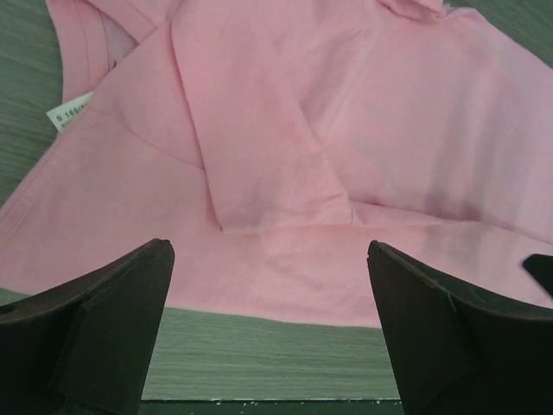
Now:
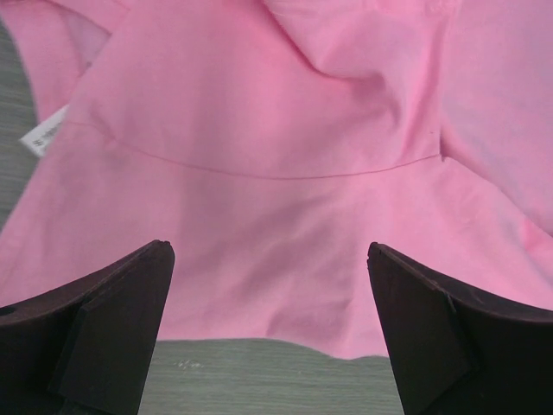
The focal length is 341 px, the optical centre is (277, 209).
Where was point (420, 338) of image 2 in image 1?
on the gripper
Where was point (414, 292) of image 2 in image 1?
on the gripper
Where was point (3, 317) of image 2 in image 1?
on the gripper
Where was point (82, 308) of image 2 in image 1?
on the gripper
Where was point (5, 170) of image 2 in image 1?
[26, 138]
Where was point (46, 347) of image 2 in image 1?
on the gripper
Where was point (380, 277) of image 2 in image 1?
on the gripper
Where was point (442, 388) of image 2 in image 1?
on the gripper
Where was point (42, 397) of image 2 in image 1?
on the gripper
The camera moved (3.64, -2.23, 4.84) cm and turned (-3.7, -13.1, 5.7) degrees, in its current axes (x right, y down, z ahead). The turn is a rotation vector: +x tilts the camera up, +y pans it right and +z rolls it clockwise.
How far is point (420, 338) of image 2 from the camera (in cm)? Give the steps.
In image 1: it moves with the camera, so can't triangulate
Depth by eye ~ 9.8 cm
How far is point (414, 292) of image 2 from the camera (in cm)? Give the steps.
In image 1: it moves with the camera, so can't triangulate
Depth by eye ~ 10.2 cm
